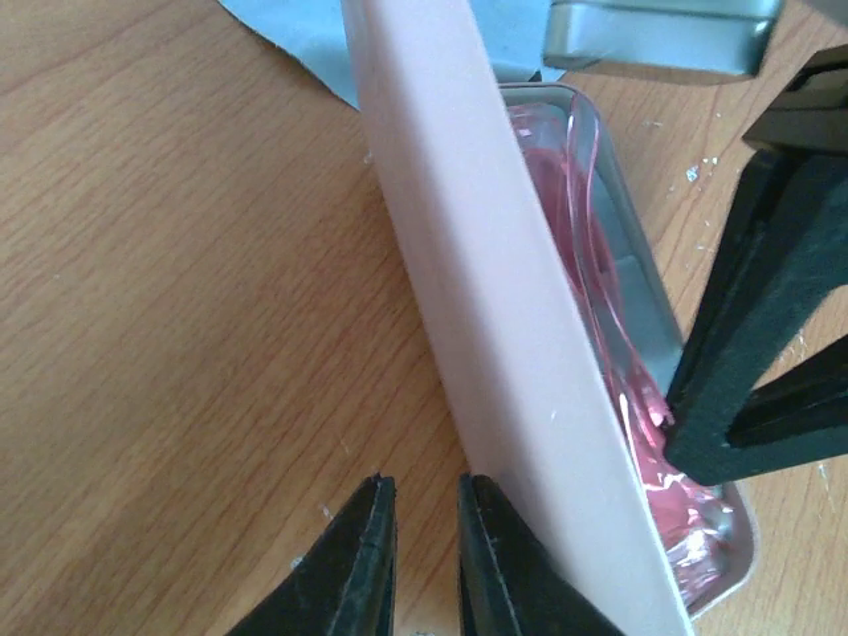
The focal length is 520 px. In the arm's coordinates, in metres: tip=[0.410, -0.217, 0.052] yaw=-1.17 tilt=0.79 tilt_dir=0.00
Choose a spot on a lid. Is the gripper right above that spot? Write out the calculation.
Lid: pixel (537, 424)
Going straight down, the gripper lands at: (368, 497)
Error right in the image ≈ 0.005 m
Error up in the image ≈ 0.013 m
Image right, in the arm's axes = (cos(yaw), sin(yaw)) = (cos(-1.17), sin(-1.17)) = (0.390, -0.921)
Image up, in the arm's axes = (-sin(yaw), cos(yaw)) = (0.921, 0.390)
Move = error right × image right + error up × image up = 0.005 × (0.390, -0.921) + 0.013 × (0.921, 0.390) = (0.014, 0.000) m
Goal = tip + move = (0.410, -0.217) + (0.014, 0.000) = (0.424, -0.217) m
Length of the move = √(0.014² + 0.000²) = 0.014 m
Lined up (within 0.02 m)? 0.014 < 0.02, so yes
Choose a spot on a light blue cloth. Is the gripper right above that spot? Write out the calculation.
Light blue cloth: pixel (305, 27)
Going straight down, the gripper lands at: (368, 497)
Error right in the image ≈ -0.025 m
Error up in the image ≈ 0.136 m
Image right, in the arm's axes = (cos(yaw), sin(yaw)) = (cos(-1.17), sin(-1.17)) = (0.390, -0.921)
Image up, in the arm's axes = (-sin(yaw), cos(yaw)) = (0.921, 0.390)
Move = error right × image right + error up × image up = -0.025 × (0.390, -0.921) + 0.136 × (0.921, 0.390) = (0.116, 0.076) m
Goal = tip + move = (0.410, -0.217) + (0.116, 0.076) = (0.526, -0.141) m
Length of the move = √(0.116² + 0.076²) = 0.139 m
Lined up (within 0.02 m)? 0.139 ≥ 0.02, so no
